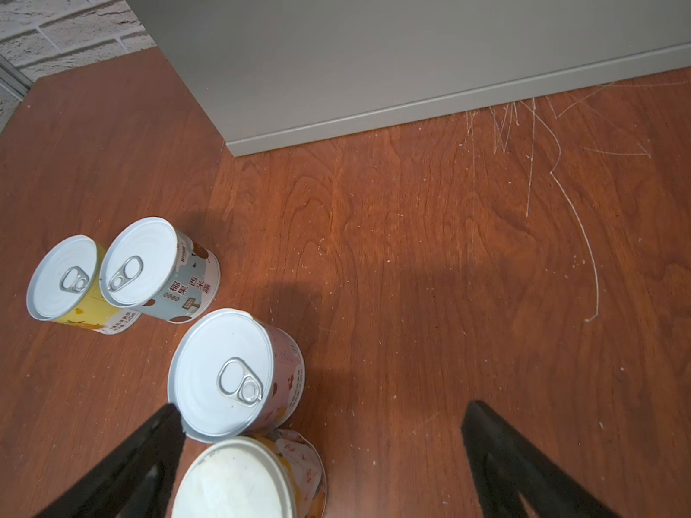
- pixel (415, 115) compared to the orange can seen at (238, 479), nearer: the orange can seen at (238, 479)
- the grey can seen at (149, 264) distance from lens: 22.3 cm
- the pink can seen at (224, 372)-the yellow can seen at (63, 277) closer to camera: the pink can
- straight-line distance the pink can seen at (224, 372) to the yellow can seen at (63, 277): 18.9 cm
